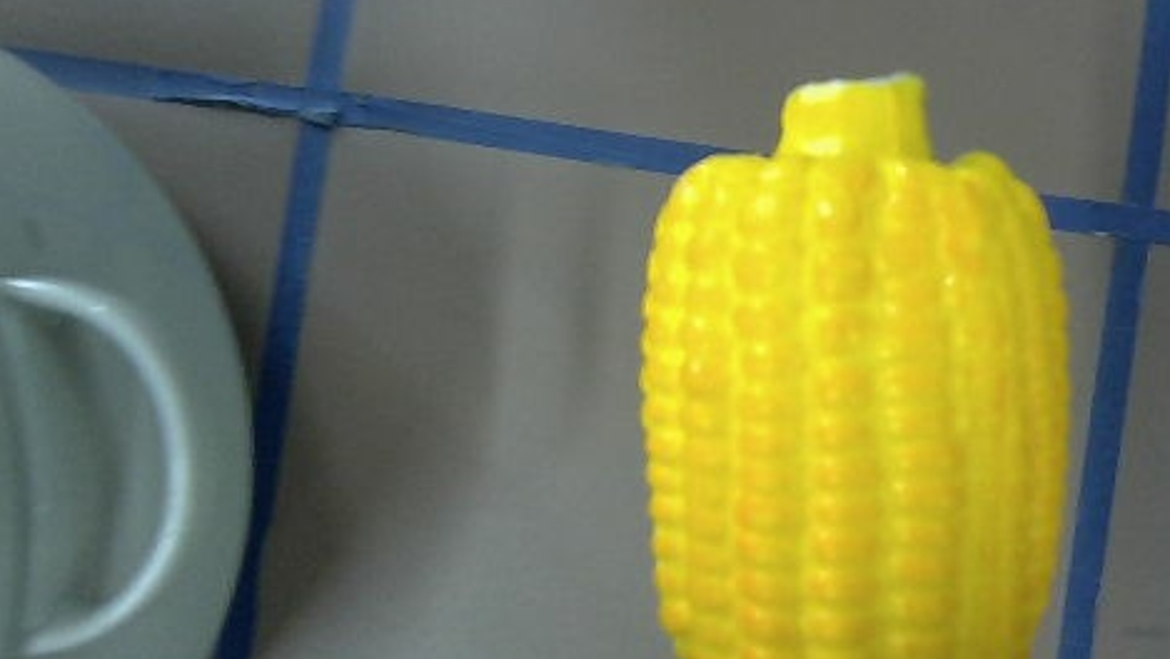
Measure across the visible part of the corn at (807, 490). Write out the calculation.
True span ≈ 4.8 cm
Edge pixels: (652, 490), (1061, 490)
Apparent span = 1061 − 652 = 409 px
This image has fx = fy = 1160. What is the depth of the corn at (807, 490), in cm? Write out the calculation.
Distance from the camera = focal length × true span / apparent span = 1160 × 4.8 / 409 = 13.6 cm
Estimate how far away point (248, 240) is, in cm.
34.1
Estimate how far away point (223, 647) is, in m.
0.337
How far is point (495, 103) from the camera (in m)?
0.342
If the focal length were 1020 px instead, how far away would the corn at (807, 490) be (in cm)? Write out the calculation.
Distance from the camera = focal length × true span / apparent span = 1020 × 4.8 / 409 = 12.0 cm
